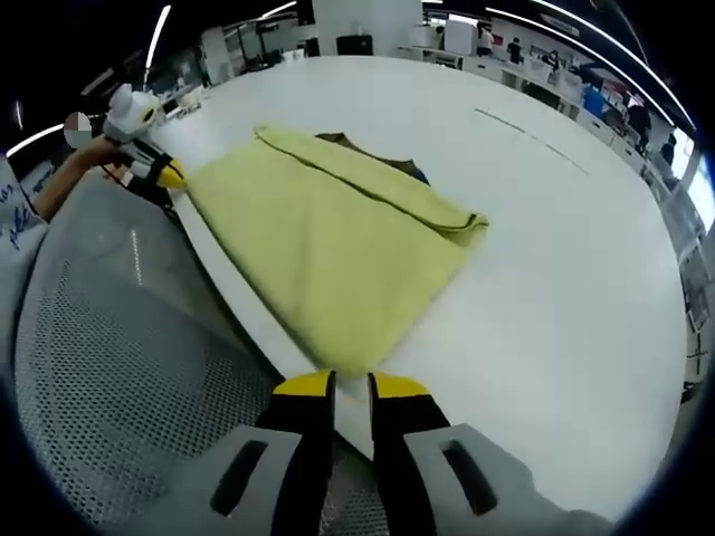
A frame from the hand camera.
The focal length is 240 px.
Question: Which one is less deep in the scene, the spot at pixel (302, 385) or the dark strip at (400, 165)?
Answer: It's the spot at pixel (302, 385).

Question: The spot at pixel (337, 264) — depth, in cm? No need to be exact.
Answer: Somewhere near 18 centimetres.

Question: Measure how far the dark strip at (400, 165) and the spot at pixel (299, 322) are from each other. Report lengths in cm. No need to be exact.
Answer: ~20 centimetres

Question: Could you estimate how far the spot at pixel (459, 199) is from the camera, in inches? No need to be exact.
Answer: 9 inches.

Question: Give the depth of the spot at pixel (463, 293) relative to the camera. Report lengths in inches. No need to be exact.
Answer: 6 inches from the camera.

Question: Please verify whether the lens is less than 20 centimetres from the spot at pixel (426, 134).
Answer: No

